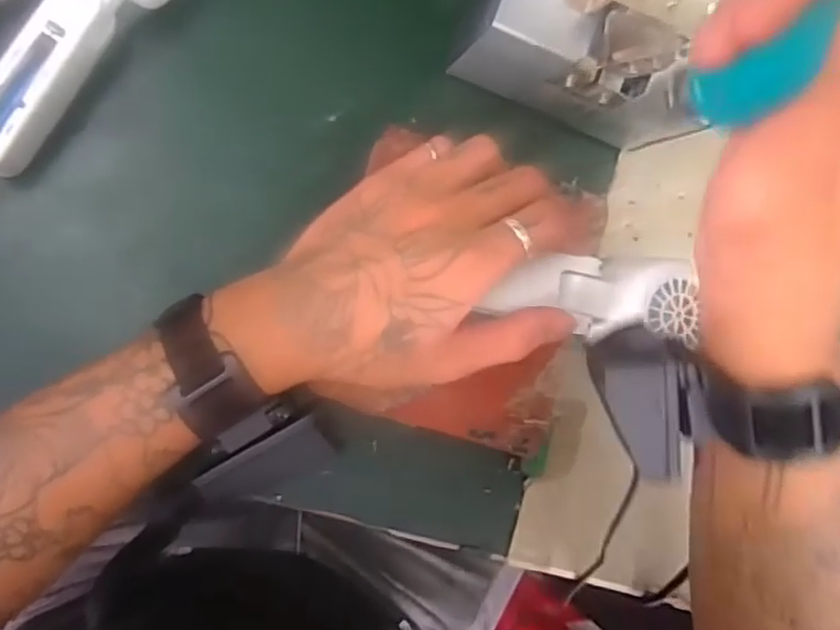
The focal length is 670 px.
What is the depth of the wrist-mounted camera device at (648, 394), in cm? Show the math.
Edges: (611, 331), (678, 478)
Actual span: about 6.6 cm
Span in pixels = sqrt((678 - 611)^2 + (478 - 331)^2) = 162 px
Distance = focal length * actual span / span in pixels = 670 * 6.6 / 162 = 27.3 cm
